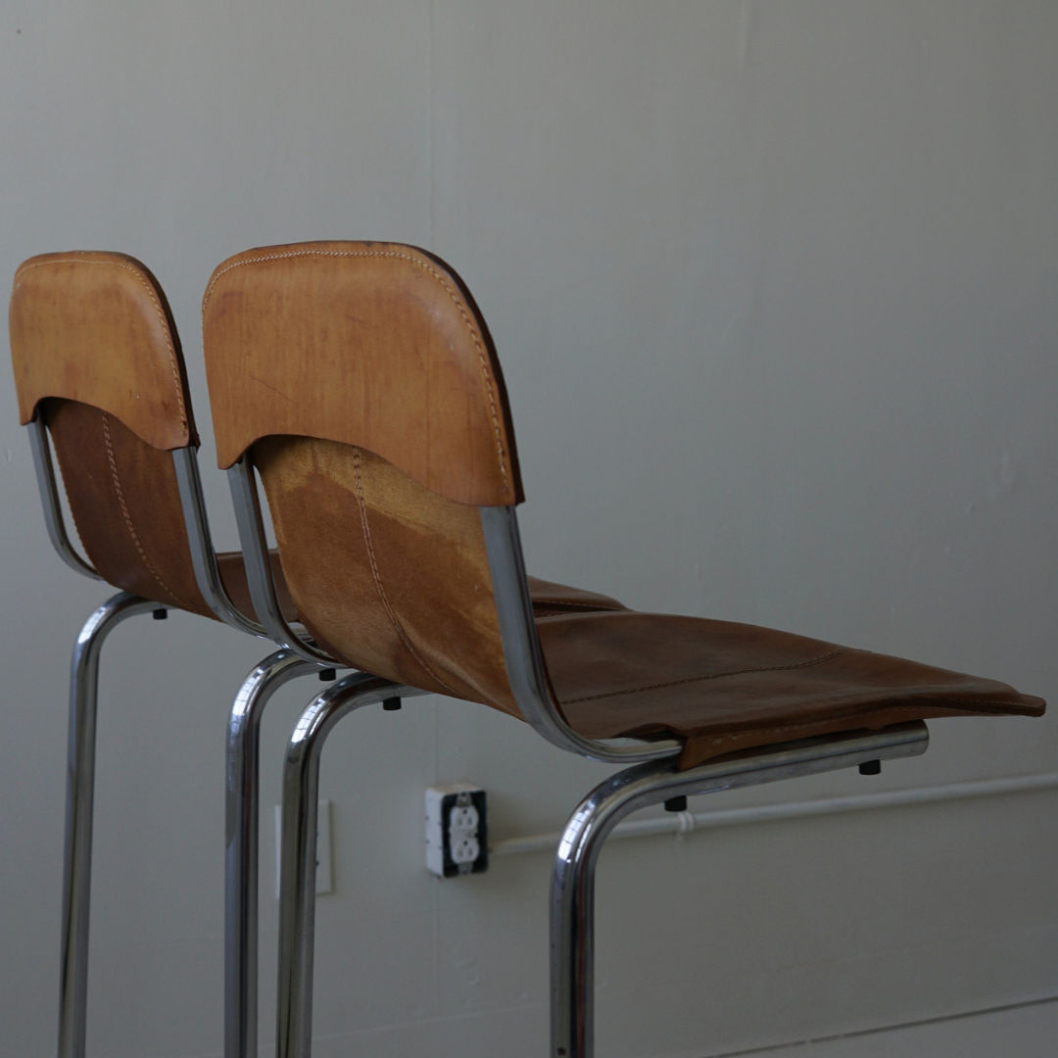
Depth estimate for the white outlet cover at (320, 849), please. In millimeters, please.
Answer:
2491 millimeters
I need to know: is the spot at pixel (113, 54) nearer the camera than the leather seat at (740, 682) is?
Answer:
no
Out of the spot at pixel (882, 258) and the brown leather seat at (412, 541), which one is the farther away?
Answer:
the spot at pixel (882, 258)
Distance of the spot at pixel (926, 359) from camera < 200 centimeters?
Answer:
no
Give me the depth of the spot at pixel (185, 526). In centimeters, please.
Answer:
163.7 centimeters
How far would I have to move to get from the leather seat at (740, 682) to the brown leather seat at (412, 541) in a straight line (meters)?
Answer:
0.312 meters
